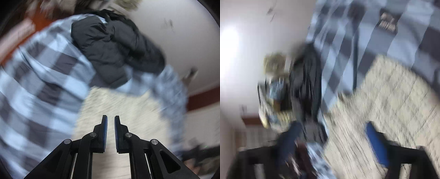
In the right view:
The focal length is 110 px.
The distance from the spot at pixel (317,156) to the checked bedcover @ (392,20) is 74.3 centimetres.
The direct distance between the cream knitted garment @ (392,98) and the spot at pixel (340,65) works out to 22.5 centimetres.
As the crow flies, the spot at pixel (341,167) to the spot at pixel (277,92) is 134.5 centimetres.
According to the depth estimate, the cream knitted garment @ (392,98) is 18.8 centimetres from the camera.
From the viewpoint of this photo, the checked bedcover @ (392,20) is 18.8 centimetres away.
